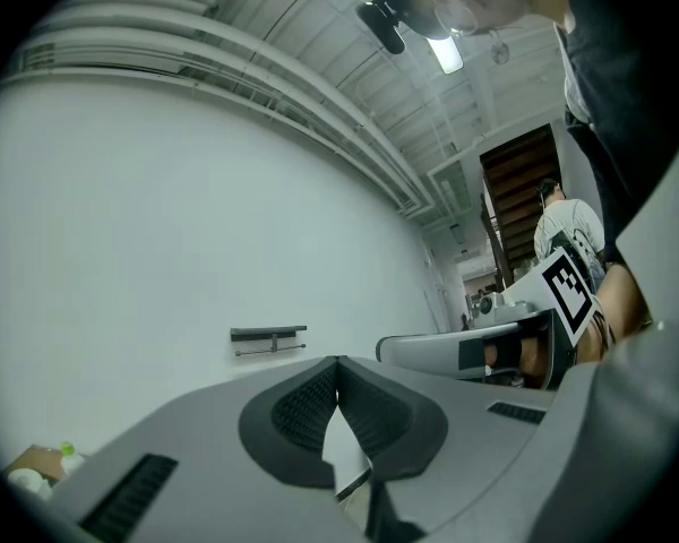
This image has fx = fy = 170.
Need the farther of the spot at pixel 363,261 and the spot at pixel 444,283 from the camera. -> spot at pixel 444,283
How much more remote from the camera is the spot at pixel 364,344 than the spot at pixel 300,335 (millimeters)? Leave out the unit. -> 278
The spot at pixel 388,242 — depth (millimeters)? Leave out the unit. -> 1768
distance from camera to the spot at pixel 251,123 (millimeters)? Leave out the unit. -> 927
If you measured straight from the spot at pixel 251,123 to the spot at pixel 300,335 with a ruler, what would you get (millimeters)? Leave out the unit. -> 1458
I'd like to know the distance between the spot at pixel 388,242 and the spot at pixel 363,261. Give it in millimeters. Leave out the unit. -> 620
